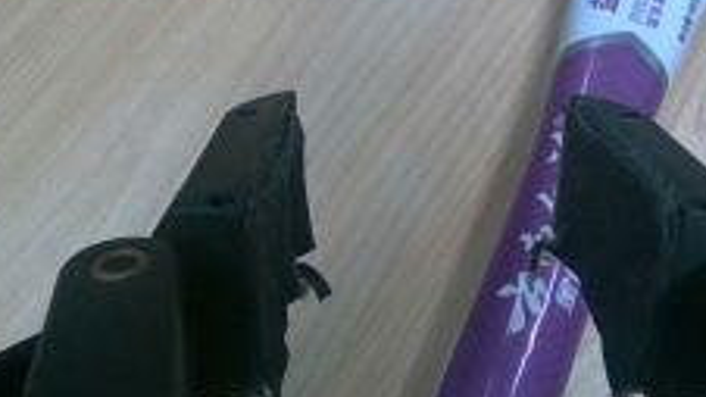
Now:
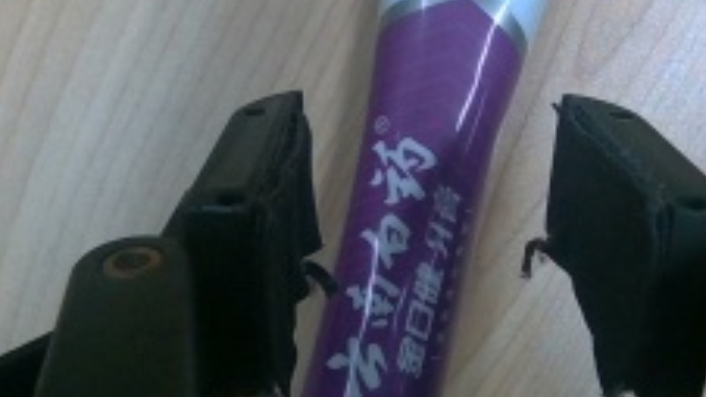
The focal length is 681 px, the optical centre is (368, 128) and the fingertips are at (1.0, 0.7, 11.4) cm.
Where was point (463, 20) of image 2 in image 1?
[625, 58]
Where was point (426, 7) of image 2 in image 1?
[597, 47]
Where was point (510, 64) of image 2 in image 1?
[656, 98]
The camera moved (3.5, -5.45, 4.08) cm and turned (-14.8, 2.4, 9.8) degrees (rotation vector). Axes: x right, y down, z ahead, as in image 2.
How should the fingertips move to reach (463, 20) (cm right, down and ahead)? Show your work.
In image 1: (625, 58)
Lens distortion: small
Without the rotation = (625, 58) rotated by (14.8, -2.4, -9.8) degrees = (578, -170)
Shift in y = -170 − 20 = -190 px
Pixels from centre = -170 − 128 = -298 px
Depth = (focal length × move down − pixels from centre × move ahead) ÷ shift = (681 × (-5.45) − (-298) × 4.08) ÷ (-190) = (-3711.45 − (-1215.84)) ÷ (-190) = -2495.61 ÷ (-190) = 13.1 cm
Right of the camera = (x − centre x) × depth ÷ focal length = (463 − 368) × 13.1 ÷ 681 = 1.8 cm
Down from the camera = (y − centre y) × depth ÷ focal length = (20 − 128) × 13.1 ÷ 681 = -2.1 cm
Offset = (right, down, depth) − fingertips = (1.8, -2.1, 13.1) − (1.0, 0.7, 11.4) = (0.8, -2.8, 1.7) cm
Would closing now pinch that exact spot? no
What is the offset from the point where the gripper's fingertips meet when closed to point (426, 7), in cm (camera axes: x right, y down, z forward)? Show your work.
In image 1: (597, 47)
Lens distortion: small
Without the rotation = (597, 47) rotated by (14.8, -2.4, -9.8) degrees = (548, -177)
Shift in y = -177 − 7 = -184 px
Pixels from centre = -177 − 128 = -305 px
Depth = (focal length × move down − pixels from centre × move ahead) ÷ shift = (681 × (-5.45) − (-305) × 4.08) ÷ (-184) = (-3711.45 − (-1244.4)) ÷ (-184) = -2467.05 ÷ (-184) = 13.4 cm
Right of the camera = (x − centre x) × depth ÷ focal length = (426 − 368) × 13.4 ÷ 681 = 1.1 cm
Down from the camera = (y − centre y) × depth ÷ focal length = (7 − 128) × 13.4 ÷ 681 = -2.4 cm
Offset = (right, down, depth) − fingertips = (1.1, -2.4, 13.4) − (1.0, 0.7, 11.4) = (0.1, -3.1, 2.0) cm
Would closing now pinch that exact spot? no
